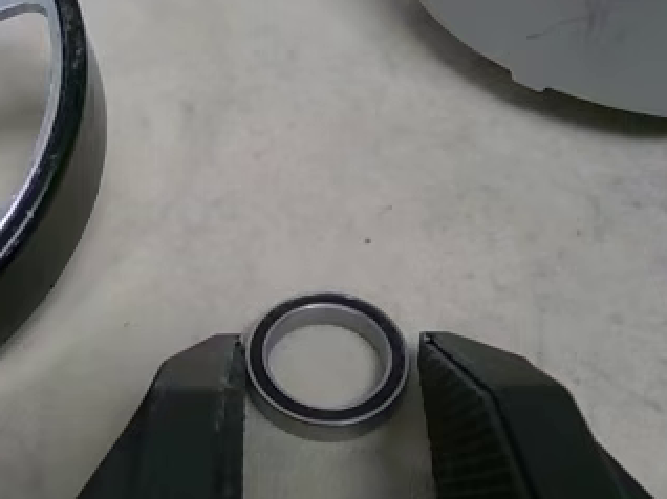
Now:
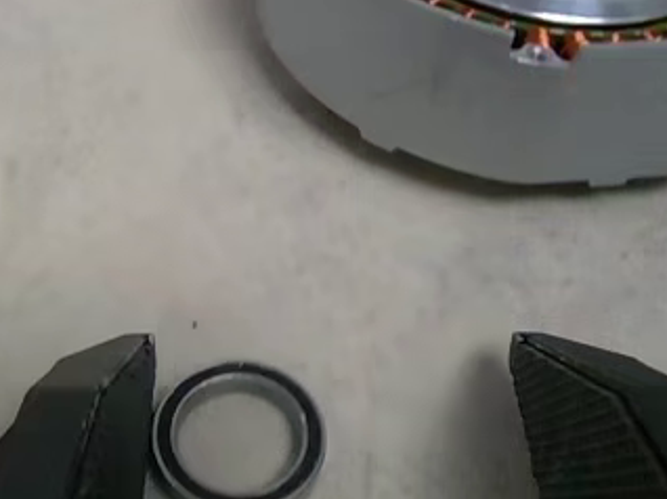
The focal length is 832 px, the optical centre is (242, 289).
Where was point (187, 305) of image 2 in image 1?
[360, 223]
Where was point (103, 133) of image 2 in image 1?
[269, 80]
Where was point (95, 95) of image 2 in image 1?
[258, 49]
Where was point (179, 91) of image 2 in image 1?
[334, 45]
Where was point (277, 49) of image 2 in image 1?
[429, 3]
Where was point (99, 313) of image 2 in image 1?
[280, 229]
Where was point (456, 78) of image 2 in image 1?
[613, 14]
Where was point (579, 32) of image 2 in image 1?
out of view
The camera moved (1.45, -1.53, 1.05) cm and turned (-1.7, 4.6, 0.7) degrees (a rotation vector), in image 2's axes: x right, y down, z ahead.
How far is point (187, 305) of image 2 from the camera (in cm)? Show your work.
Same point in image 1: (360, 223)
Lens distortion: small
Corrected for the turn = (360, 223) rotated by (1.7, -4.6, -0.7) degrees = (292, 198)
Parallax in y = 198 - 305 = -107 px
Pixels from centre = 198 - 289 = -91 px
Depth = (focal length * move down - pixels from centre * move ahead) / parallax = (832 * (-1.53) - (-91) * 1.05) / (-107) = (-1272.96 - (-95.55)) / (-107) = -1177.41 / (-107) = 11.0 cm
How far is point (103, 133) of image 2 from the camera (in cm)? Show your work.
Same point in image 1: (269, 80)
Lens distortion: small
Corrected for the turn = (269, 80) rotated by (1.7, -4.6, -0.7) degrees = (199, 53)
Parallax in x = 199 - 103 = 96 px
Pixels from centre = 199 - 242 = -43 px
Depth = (focal length * move right - pixels from centre * move ahead) / parallax = (832 * 1.45 - (-43) * 1.05) / 96 = (1206.4 - (-45.15)) / 96 = 1251.55 / 96 = 13.0 cm
